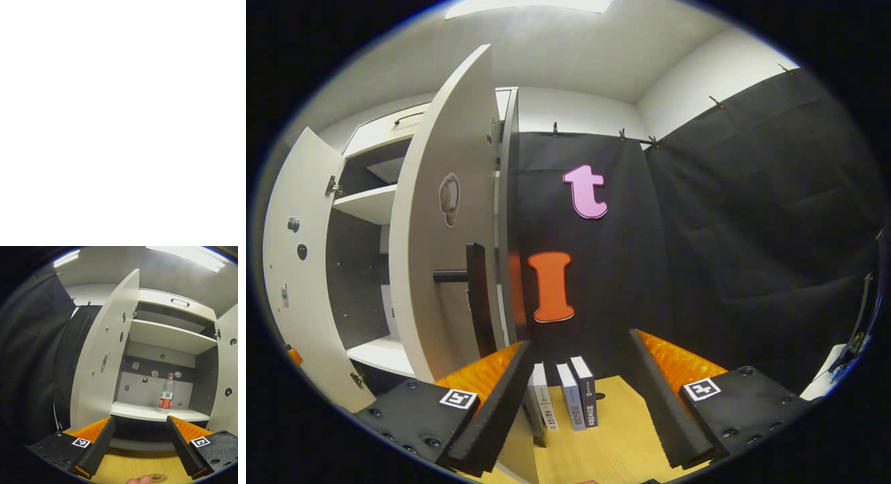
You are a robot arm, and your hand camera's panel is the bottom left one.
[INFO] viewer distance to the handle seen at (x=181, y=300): 420 millimetres
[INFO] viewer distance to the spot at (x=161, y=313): 508 millimetres
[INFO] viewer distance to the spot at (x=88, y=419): 180 millimetres
